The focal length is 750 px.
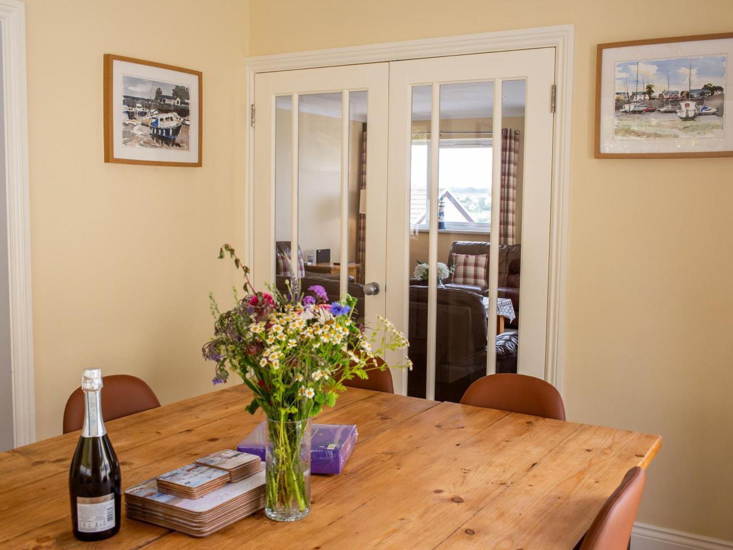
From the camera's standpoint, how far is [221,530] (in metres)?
1.51

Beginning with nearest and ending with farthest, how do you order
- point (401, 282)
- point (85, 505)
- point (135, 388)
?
point (85, 505) < point (135, 388) < point (401, 282)

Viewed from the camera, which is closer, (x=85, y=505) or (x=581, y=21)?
(x=85, y=505)

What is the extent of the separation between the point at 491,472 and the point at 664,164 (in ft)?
5.41

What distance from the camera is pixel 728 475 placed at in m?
2.89

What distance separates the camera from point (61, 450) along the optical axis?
6.48 ft

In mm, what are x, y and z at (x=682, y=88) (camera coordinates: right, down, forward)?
(1221, -718, 2861)

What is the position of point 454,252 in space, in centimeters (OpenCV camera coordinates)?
(41, -10, 344)

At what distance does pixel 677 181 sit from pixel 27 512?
2.49 m

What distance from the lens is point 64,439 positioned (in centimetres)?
207

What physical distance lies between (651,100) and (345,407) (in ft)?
5.56

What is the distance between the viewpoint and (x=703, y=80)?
282 cm

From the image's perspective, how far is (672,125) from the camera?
288 centimetres

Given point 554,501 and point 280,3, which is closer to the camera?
point 554,501

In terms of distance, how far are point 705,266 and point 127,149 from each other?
2.46 m

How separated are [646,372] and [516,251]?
0.74 metres

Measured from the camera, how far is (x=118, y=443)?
2058 millimetres

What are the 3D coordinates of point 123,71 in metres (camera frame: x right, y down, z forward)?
(-1.05, -0.88, 3.26)

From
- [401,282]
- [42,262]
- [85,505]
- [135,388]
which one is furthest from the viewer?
[401,282]

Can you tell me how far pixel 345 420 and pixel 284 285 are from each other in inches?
65.4

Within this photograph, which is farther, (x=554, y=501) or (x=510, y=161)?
(x=510, y=161)

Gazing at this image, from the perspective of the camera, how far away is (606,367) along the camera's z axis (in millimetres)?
3104

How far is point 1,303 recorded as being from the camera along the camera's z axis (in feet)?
9.58
